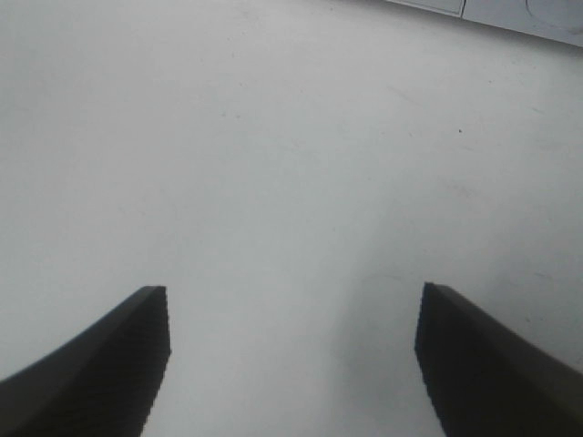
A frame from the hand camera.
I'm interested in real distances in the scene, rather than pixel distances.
The vector from point (207,262) to point (234,160) has a length of six centimetres.
The Euclidean distance from point (232,139) to point (245,235) measures six centimetres.
Of point (97,39) and point (234,160), the camera is closer to point (234,160).
